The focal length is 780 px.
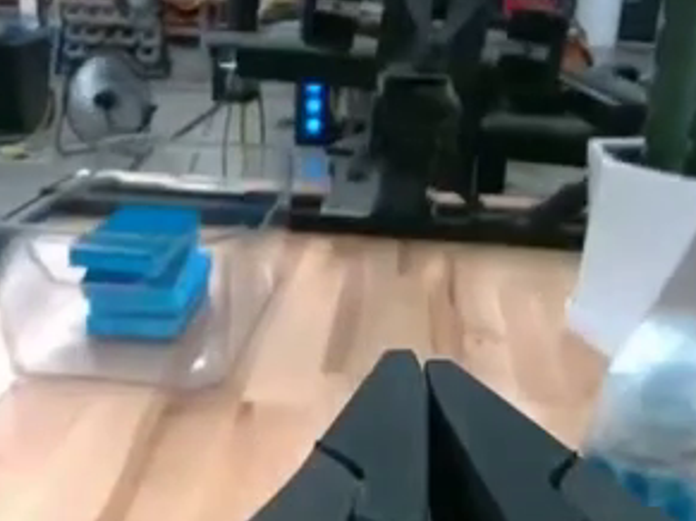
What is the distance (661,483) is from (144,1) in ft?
13.96

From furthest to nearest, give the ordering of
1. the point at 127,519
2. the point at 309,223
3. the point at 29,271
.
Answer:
1. the point at 309,223
2. the point at 29,271
3. the point at 127,519

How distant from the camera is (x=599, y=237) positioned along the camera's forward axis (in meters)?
0.56

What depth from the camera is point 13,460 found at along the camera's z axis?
414 mm

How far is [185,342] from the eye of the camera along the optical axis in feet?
1.67

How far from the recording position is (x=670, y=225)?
1.669 feet

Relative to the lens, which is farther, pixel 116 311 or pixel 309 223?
pixel 309 223

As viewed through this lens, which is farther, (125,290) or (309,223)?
(309,223)

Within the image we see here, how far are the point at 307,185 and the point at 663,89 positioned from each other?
353mm

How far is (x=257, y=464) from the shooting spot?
408mm

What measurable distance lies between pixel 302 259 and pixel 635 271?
0.899 ft

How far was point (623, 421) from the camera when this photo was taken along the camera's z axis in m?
0.22

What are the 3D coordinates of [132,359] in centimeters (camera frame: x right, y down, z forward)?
(-13.7, 6.3, 49.7)

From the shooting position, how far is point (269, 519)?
63 mm

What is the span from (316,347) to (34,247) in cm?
19.7

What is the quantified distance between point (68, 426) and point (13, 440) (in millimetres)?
30

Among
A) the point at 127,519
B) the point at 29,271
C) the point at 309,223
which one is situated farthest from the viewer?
the point at 309,223

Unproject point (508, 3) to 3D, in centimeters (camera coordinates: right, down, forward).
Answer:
(11.9, -19.1, 57.1)

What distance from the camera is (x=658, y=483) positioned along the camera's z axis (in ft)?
0.73

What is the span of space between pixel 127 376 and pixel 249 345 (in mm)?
86

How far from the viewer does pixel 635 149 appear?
1.795 ft

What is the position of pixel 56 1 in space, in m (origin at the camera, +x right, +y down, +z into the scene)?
(-1.502, -1.337, 3.983)
